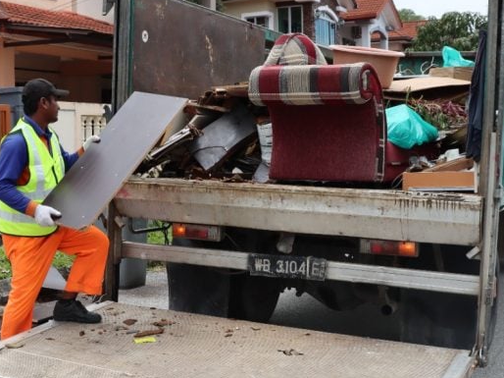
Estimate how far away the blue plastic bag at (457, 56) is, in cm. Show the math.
Endpoints: (442, 61), (474, 61)
Physical size ≈ 26.6 cm
Apparent size = 474 - 442 = 32 px
Focal length ≈ 830 px
Depth = focal length · physical size / apparent size = 830 · 26.6 / 32 = 689.9 cm
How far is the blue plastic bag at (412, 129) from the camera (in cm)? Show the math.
Endpoints: (386, 130), (438, 130)
Physical size ≈ 31.0 cm
Apparent size = 438 - 386 = 52 px
Depth = focal length · physical size / apparent size = 830 · 31.0 / 52 = 494.8 cm
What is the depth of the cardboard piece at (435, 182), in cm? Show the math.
Endpoints: (402, 181), (477, 181)
Physical size ≈ 39.6 cm
Apparent size = 477 - 402 = 75 px
Depth = focal length · physical size / apparent size = 830 · 39.6 / 75 = 438.2 cm
